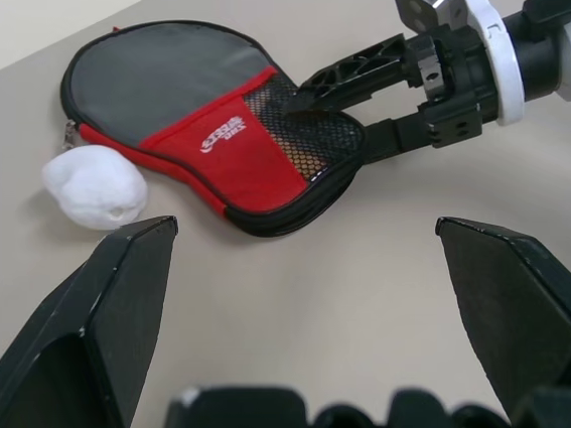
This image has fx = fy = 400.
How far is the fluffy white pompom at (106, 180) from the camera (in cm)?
24.4
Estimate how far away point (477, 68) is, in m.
0.205
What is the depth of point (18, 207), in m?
0.270
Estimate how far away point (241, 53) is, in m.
0.364
